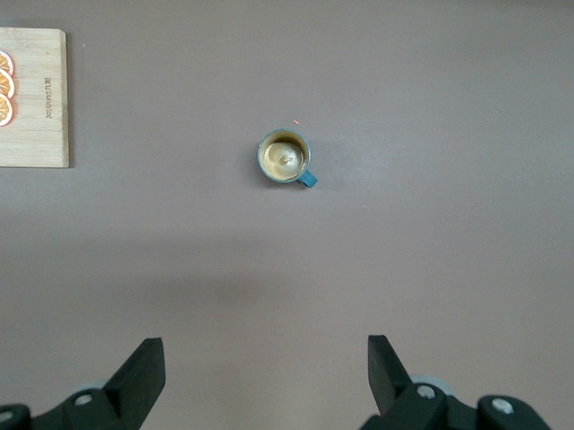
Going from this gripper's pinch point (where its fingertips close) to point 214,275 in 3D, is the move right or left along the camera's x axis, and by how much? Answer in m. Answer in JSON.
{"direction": "left", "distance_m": 0.128}

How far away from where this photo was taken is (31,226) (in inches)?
25.17

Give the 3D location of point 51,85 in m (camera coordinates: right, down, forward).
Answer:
(-0.420, -0.232, 0.607)

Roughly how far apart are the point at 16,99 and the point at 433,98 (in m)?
0.741

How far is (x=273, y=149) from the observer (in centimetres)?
62.3

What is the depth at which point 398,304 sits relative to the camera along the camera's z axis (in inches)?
25.65

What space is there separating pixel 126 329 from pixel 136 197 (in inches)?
9.91

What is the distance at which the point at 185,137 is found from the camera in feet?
2.061

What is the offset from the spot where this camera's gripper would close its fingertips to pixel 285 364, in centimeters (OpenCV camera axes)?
(0.4, 22.3, 49.7)

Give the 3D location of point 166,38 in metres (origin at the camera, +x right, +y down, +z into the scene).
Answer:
(-0.220, -0.318, 0.615)

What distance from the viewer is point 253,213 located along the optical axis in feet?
2.097

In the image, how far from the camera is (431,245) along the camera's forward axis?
2.111ft

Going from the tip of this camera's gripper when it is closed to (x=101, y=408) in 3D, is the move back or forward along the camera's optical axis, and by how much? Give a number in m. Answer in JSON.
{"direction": "back", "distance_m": 0.064}

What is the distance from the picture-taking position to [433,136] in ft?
2.061

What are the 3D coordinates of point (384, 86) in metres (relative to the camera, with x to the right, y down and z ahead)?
(0.171, -0.234, 0.622)

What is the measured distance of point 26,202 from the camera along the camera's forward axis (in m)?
0.636

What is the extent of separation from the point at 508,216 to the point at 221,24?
63.1cm

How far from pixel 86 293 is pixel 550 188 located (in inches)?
34.93

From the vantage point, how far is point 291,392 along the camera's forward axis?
0.665 metres

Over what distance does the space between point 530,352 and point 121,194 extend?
32.61 inches

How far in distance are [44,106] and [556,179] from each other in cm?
93.6

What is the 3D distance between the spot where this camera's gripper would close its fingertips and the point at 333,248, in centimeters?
48.9
